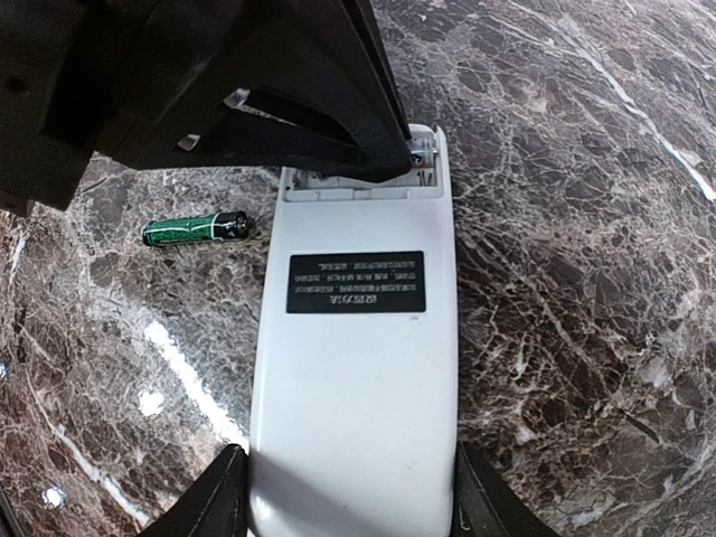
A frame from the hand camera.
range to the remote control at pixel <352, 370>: 92 mm.
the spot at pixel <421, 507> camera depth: 79 mm.
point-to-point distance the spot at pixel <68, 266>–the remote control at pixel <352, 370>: 142 mm.
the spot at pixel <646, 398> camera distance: 93 mm.
